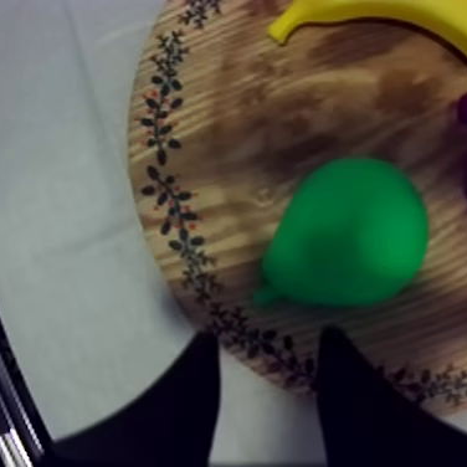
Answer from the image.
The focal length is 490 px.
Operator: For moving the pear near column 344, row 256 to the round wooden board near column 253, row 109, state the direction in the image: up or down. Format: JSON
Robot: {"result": "up"}
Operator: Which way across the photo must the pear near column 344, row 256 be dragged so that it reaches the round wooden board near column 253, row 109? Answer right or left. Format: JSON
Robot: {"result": "left"}
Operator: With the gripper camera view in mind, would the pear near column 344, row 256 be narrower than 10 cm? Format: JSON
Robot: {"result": true}
